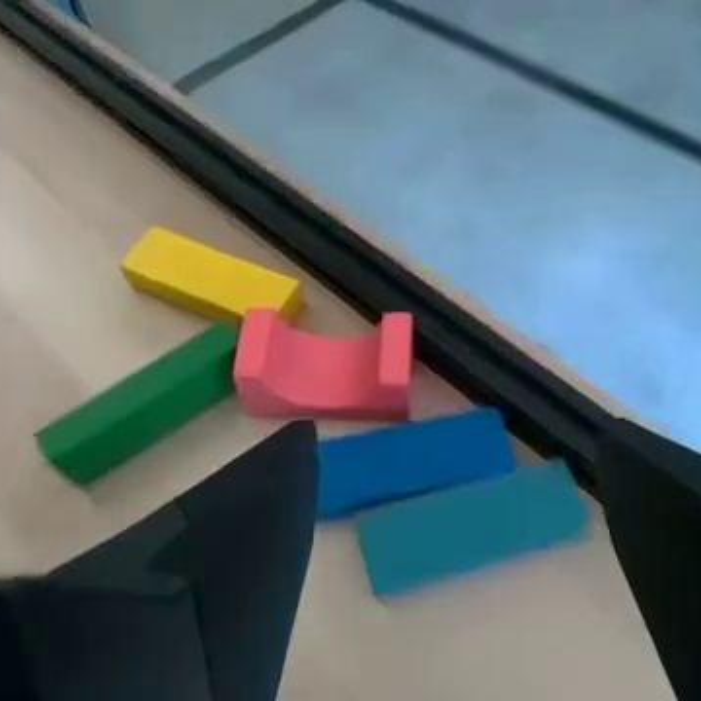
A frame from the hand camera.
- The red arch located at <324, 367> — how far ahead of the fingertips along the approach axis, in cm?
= 13
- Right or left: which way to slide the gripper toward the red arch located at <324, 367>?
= left
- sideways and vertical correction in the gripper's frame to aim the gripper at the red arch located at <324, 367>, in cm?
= left by 4, down by 3
